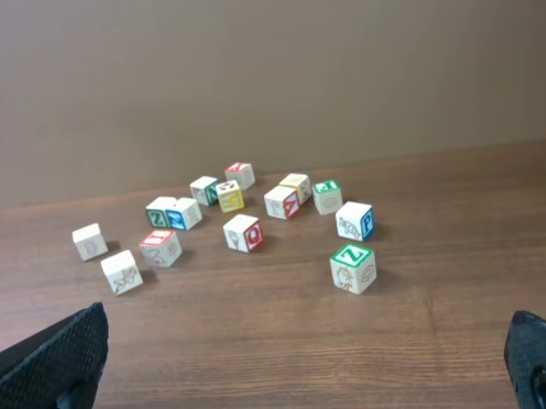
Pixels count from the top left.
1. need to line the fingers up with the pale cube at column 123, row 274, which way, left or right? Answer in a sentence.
To center on the pale cube at column 123, row 274, the arm must translate left.
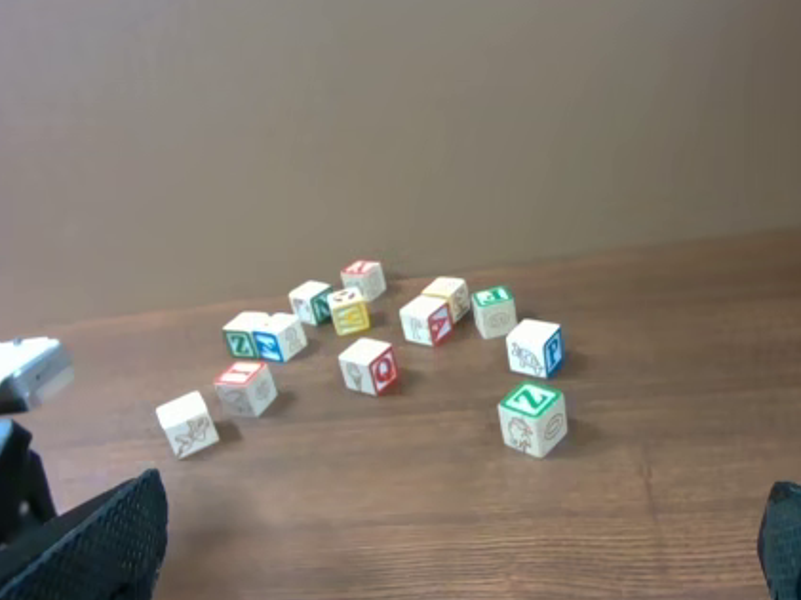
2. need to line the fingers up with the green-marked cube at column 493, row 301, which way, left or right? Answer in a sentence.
To center on the green-marked cube at column 493, row 301, the arm must translate right.
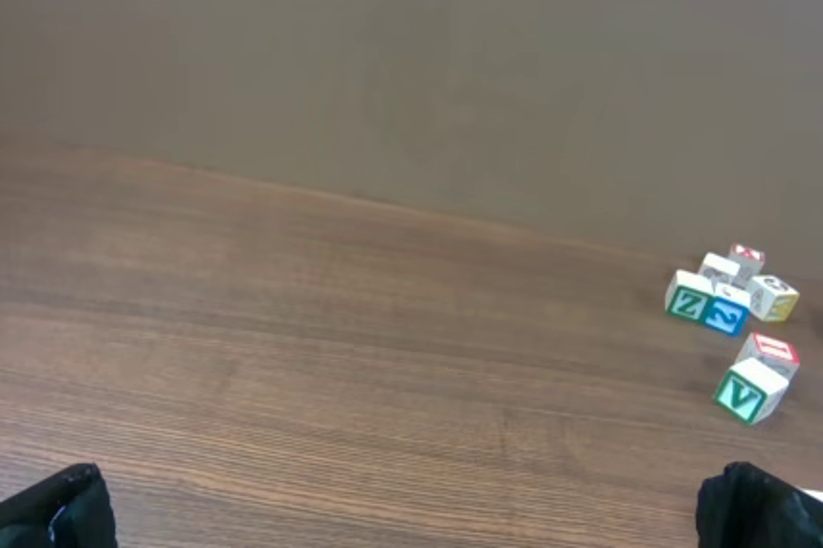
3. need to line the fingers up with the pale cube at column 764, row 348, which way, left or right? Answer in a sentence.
To center on the pale cube at column 764, row 348, the arm must translate right.
